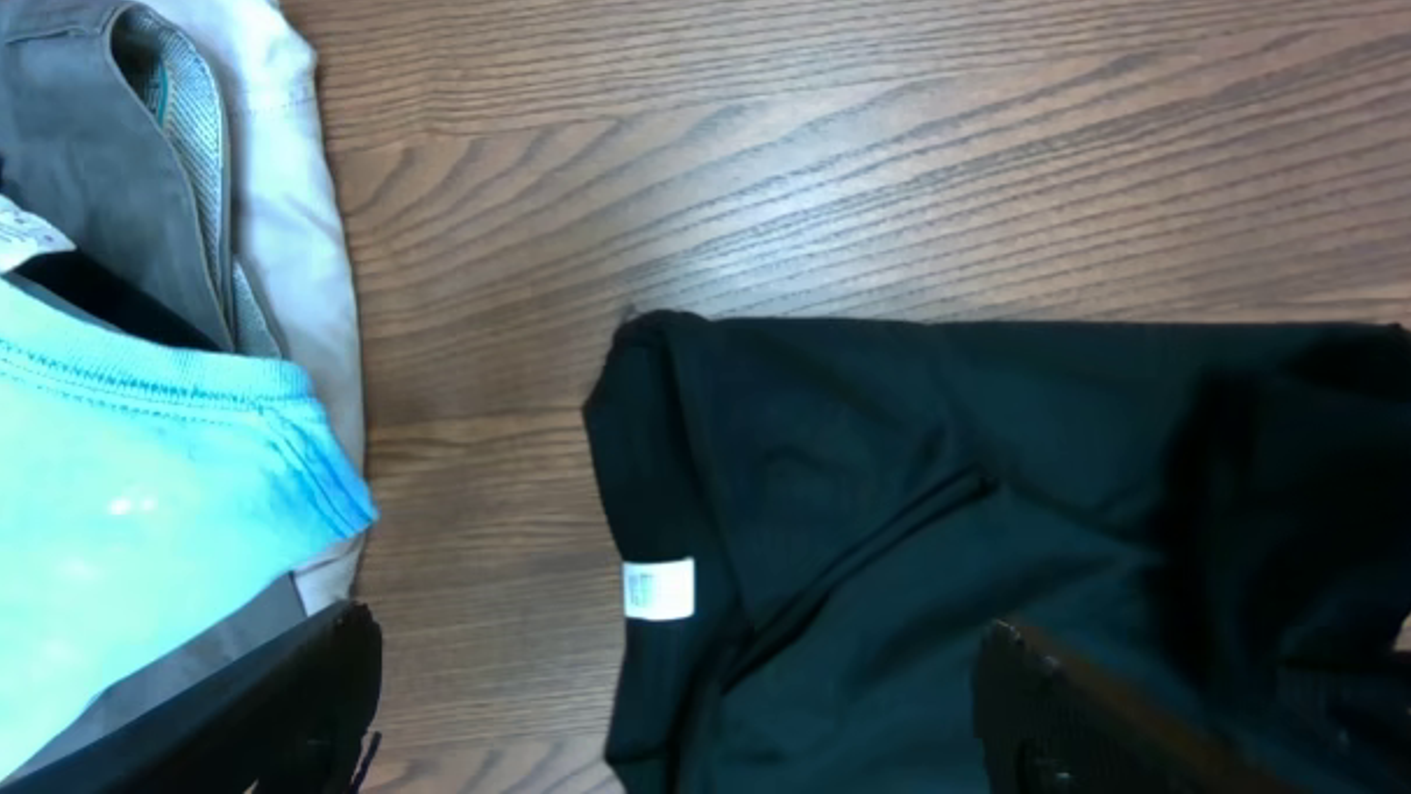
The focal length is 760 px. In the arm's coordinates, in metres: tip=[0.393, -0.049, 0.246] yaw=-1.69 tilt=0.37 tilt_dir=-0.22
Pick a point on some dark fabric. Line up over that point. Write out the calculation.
Dark fabric: at (1137, 483)
Where the gripper would land: (658, 406)
Error right in the picture ≈ 0.221 m
Error up in the picture ≈ -0.035 m
Picture right, in the arm's axes = (cos(yaw), sin(yaw)) = (cos(-1.69), sin(-1.69)) = (-0.119, -0.993)
Picture up, in the arm's axes = (-sin(yaw), cos(yaw)) = (0.993, -0.119)
Move = error right × picture right + error up × picture up = 0.221 × (-0.119, -0.993) + (-0.035) × (0.993, -0.119) = (-0.061, -0.215) m
Goal = tip + move = (0.393, -0.049) + (-0.061, -0.215) = (0.332, -0.264) m
Length of the move = √((-0.061)² + (-0.215)²) = 0.223 m
Lined up already (within 0.02 m)? 0.223 ≥ 0.02, so no
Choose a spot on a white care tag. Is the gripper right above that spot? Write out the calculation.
White care tag: at (657, 583)
Where the gripper would land: (658, 406)
Error right in the picture ≈ 0.000 m
Error up in the picture ≈ -0.081 m
Picture right, in the arm's axes = (cos(yaw), sin(yaw)) = (cos(-1.69), sin(-1.69)) = (-0.119, -0.993)
Picture up, in the arm's axes = (-sin(yaw), cos(yaw)) = (0.993, -0.119)
Move = error right × picture right + error up × picture up = 0.000 × (-0.119, -0.993) + (-0.081) × (0.993, -0.119) = (-0.080, 0.010) m
Goal = tip + move = (0.393, -0.049) + (-0.080, 0.010) = (0.313, -0.039) m
Length of the move = √((-0.080)² + 0.010²) = 0.081 m
Lined up (within 0.02 m)? 0.081 ≥ 0.02, so no
